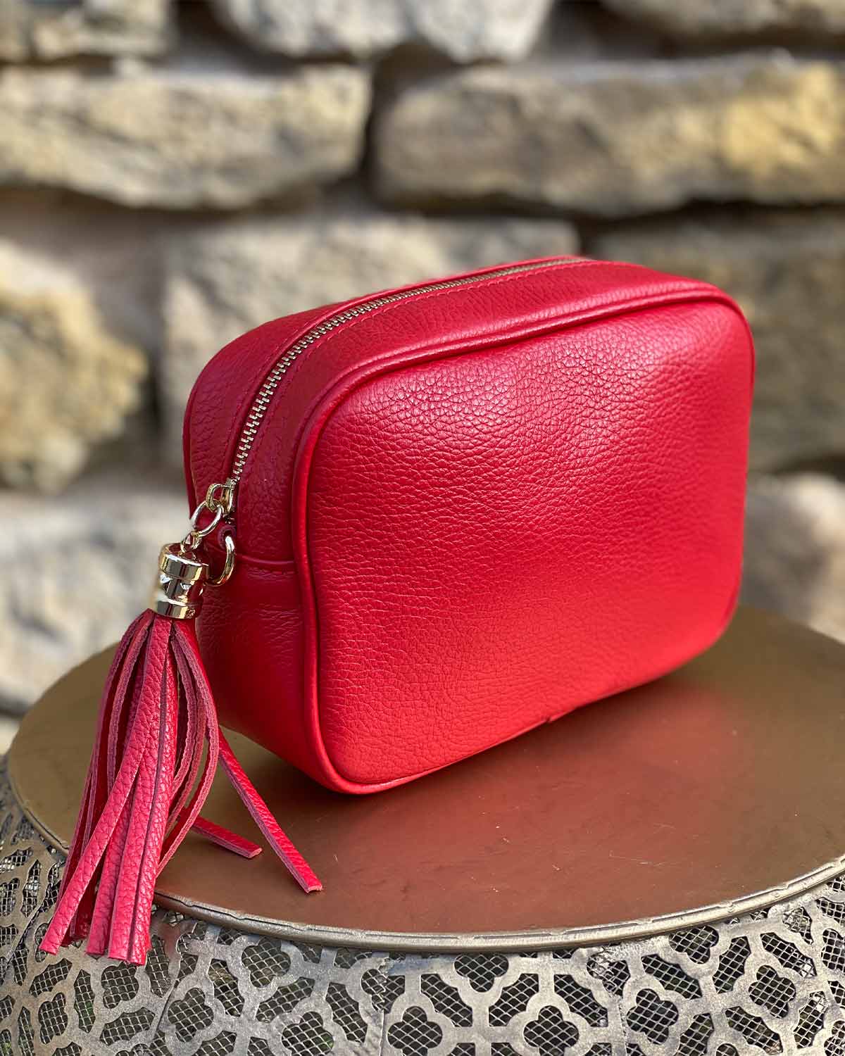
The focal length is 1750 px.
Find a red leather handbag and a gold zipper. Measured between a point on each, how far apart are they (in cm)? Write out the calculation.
Red leather handbag: at (418, 548), depth ≈ 50.8 cm
Gold zipper: at (281, 367), depth ≈ 51.0 cm
Offset across the image ≈ 6.6 cm
Depth offset = 51.0 − 50.8 = 0.2 cm
Total distance = √(offset across the image² + depth offset²) = √(6.6² + 0.2²) = 6.6 cm
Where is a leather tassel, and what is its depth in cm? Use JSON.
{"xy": [152, 775], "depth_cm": 49.2}
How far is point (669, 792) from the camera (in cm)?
53.4
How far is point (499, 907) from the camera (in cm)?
48.0
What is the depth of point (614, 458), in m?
0.545
